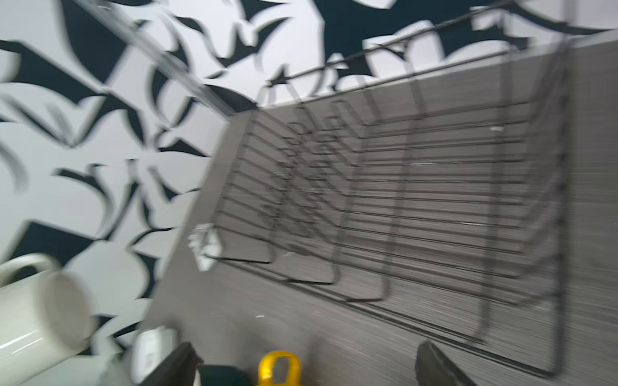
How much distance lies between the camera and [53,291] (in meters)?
0.247

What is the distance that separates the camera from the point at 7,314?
0.710 feet

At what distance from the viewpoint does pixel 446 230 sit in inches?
13.49

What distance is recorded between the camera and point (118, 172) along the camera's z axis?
69.4cm

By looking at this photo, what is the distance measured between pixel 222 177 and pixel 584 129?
2.288ft

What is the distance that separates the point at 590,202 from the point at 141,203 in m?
0.887

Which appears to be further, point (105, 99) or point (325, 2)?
point (105, 99)

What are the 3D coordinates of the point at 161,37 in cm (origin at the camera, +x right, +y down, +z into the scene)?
(-37.7, -37.1, 69.2)

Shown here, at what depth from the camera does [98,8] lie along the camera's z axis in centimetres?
63.6

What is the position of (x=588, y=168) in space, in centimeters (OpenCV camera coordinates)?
(29.9, -2.4, 28.8)

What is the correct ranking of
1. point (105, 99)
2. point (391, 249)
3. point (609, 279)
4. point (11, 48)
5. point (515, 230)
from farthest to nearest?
point (105, 99)
point (11, 48)
point (391, 249)
point (515, 230)
point (609, 279)

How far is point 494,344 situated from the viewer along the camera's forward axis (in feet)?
0.889

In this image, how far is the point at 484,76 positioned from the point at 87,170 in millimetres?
845

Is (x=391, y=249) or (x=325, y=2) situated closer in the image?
(x=391, y=249)

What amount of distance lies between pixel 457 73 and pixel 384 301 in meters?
0.352

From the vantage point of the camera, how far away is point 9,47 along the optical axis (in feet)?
1.785

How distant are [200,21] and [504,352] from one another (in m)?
0.745

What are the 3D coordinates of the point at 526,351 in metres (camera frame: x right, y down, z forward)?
(0.212, 0.145, 0.255)

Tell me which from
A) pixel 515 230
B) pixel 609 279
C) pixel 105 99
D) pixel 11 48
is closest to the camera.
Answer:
pixel 609 279

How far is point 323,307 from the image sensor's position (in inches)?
15.69

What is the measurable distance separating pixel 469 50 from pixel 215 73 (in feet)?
2.010

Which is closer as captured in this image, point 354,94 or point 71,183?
point 354,94

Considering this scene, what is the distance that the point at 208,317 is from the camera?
0.537 m
